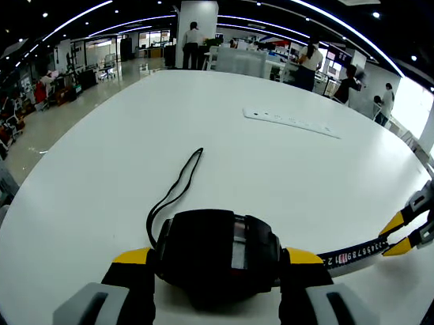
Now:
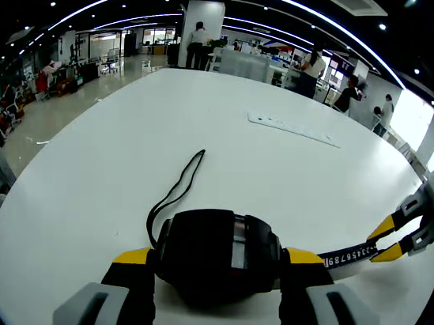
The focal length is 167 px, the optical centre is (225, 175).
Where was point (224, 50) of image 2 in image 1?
[220, 48]
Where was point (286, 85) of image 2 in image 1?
[285, 79]
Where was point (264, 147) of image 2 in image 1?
[262, 143]
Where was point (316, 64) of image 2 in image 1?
[313, 56]
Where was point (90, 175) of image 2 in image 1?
[90, 181]
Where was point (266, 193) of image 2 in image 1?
[265, 189]
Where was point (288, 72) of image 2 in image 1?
[286, 66]
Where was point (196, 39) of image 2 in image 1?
[191, 39]
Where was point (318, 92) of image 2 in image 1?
[317, 85]
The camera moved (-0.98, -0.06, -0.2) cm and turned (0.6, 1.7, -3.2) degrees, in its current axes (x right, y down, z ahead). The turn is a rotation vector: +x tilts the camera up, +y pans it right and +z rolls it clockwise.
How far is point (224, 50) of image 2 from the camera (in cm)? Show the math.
Same point in image 1: (220, 48)
Lens distortion: too large to triangulate
Depth by eye ~ 129.3 cm
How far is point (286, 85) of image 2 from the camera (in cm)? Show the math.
Same point in image 1: (285, 79)
Lens distortion: too large to triangulate
Depth by eye ~ 276.7 cm
